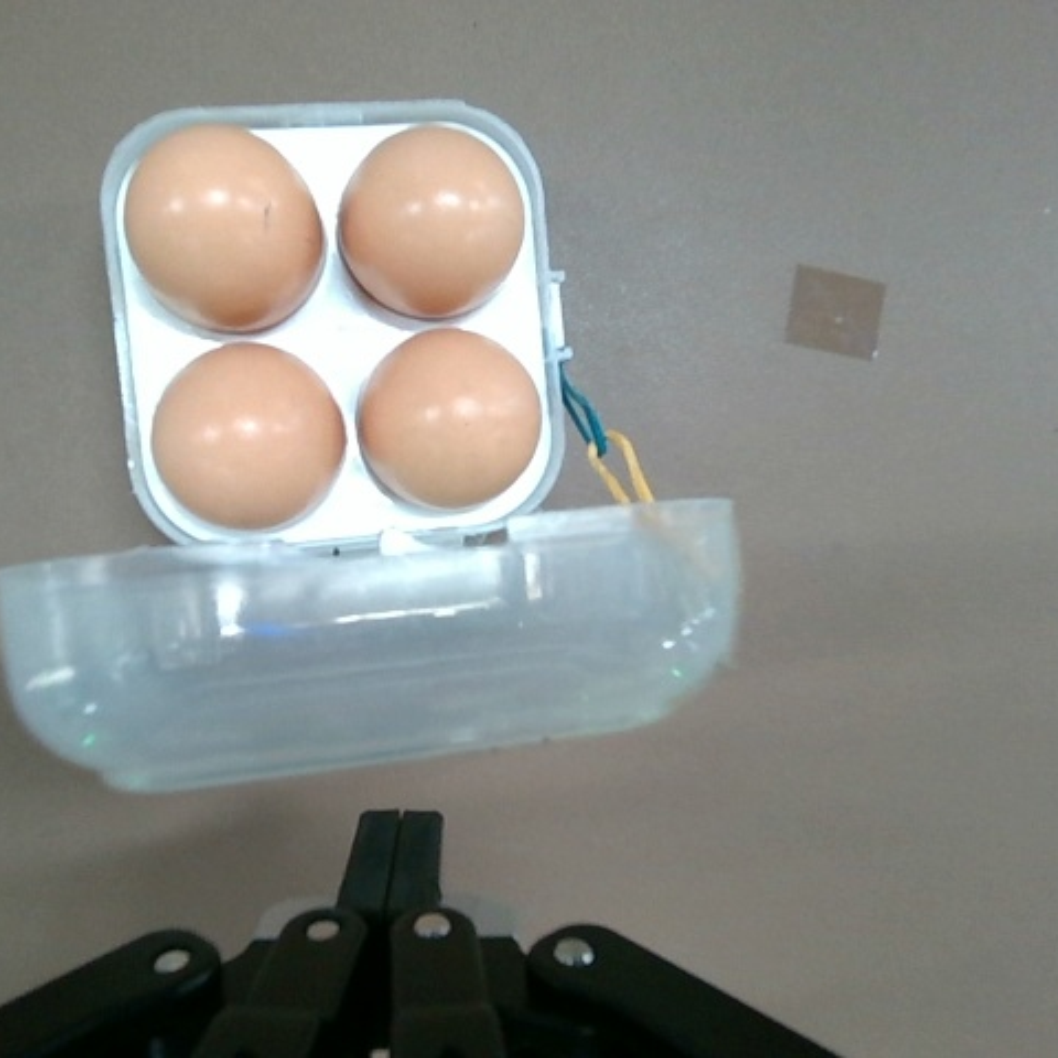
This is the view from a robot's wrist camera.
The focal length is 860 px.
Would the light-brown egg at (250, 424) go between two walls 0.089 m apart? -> Yes.
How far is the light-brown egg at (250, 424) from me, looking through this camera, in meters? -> Depth: 0.177 m.
